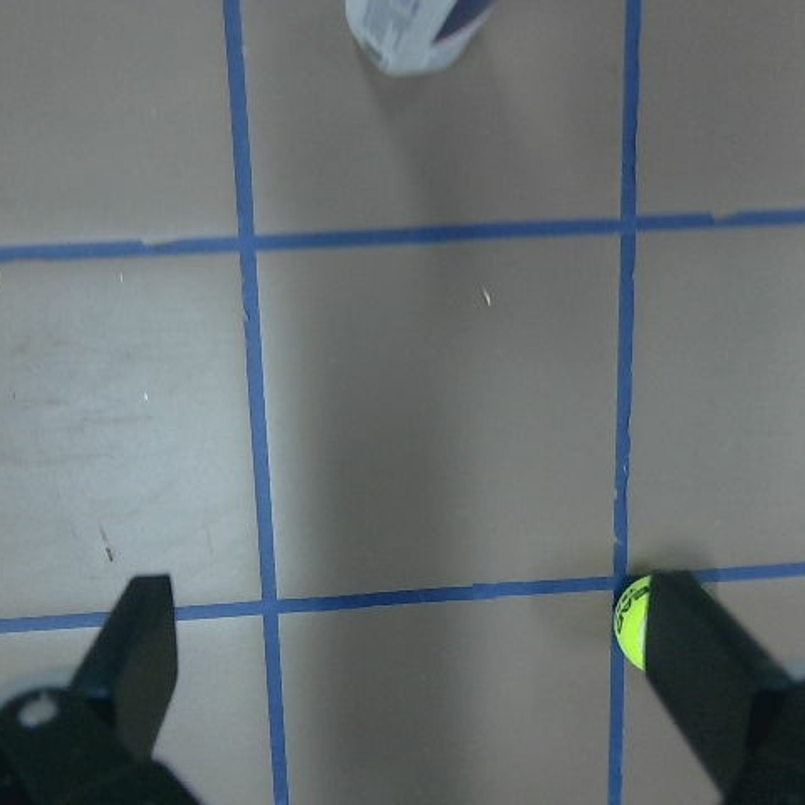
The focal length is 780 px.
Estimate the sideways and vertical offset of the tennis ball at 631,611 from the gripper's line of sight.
16.1 centimetres to the right, then 16.6 centimetres down

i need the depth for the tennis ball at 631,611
50.4 centimetres

